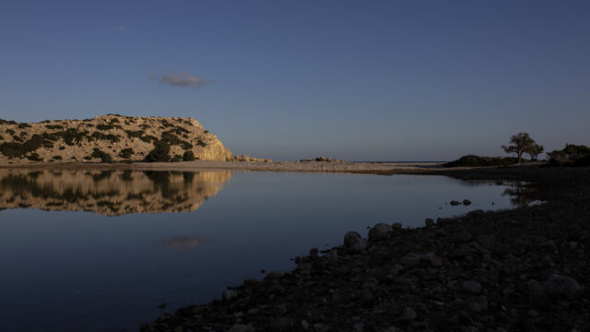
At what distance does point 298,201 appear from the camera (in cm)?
2525

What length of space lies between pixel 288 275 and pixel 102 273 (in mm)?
5318

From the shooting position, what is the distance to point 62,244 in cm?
1313

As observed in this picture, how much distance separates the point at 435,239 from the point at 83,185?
36657mm

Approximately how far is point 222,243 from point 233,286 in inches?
178

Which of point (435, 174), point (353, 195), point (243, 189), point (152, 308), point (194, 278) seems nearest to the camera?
point (152, 308)

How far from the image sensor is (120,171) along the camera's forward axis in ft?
215

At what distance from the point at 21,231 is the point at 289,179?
36415 millimetres

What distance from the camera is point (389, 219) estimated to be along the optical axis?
18.2m

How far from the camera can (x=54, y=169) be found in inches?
2936

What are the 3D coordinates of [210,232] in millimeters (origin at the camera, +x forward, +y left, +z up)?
(14930, 3697, -2929)

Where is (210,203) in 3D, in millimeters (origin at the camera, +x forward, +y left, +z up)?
(24344, 6028, -2668)

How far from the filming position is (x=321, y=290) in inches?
320

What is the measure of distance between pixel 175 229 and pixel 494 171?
58735 millimetres

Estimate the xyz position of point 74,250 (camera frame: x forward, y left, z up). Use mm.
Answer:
(12320, 7985, -3051)

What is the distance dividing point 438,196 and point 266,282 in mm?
22594

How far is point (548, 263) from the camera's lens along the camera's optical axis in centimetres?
821

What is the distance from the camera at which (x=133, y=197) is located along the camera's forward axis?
2684 cm

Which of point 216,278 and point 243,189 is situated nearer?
point 216,278

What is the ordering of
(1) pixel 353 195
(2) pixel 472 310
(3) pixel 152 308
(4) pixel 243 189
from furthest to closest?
1. (4) pixel 243 189
2. (1) pixel 353 195
3. (3) pixel 152 308
4. (2) pixel 472 310

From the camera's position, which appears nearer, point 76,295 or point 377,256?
point 76,295

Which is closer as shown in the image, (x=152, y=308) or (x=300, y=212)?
(x=152, y=308)

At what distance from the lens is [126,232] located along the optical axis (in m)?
15.1
